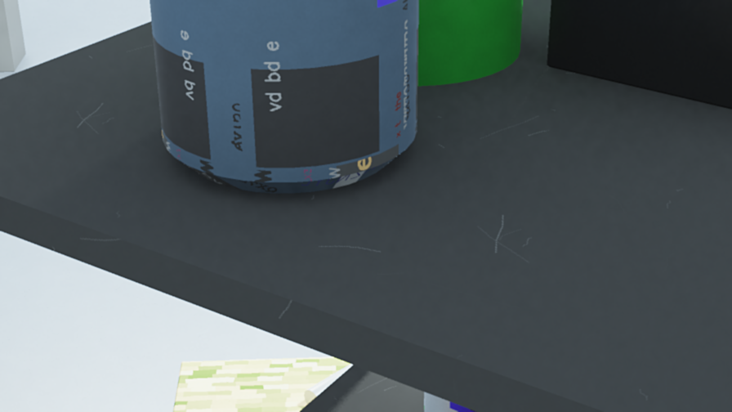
Let me know the depth of the spot at pixel 694,124. Answer in centimetres. Answer in JSON.

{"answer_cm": 33.3}

Could you figure out which of the spot at pixel 308,391 and the spot at pixel 154,144 is farther away? Answer in JSON.

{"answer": "spot at pixel 308,391"}

Depth of the spot at pixel 659,349 from the viewer? Answer in centimetres. Answer in JSON.

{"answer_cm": 23.1}

closest to cam between the spot at pixel 664,27 and the spot at pixel 335,275? Answer in JSON.

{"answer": "spot at pixel 335,275"}

Quick one: depth of the spot at pixel 254,304? Answer in centimetres. Answer in JSON.

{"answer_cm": 25.6}

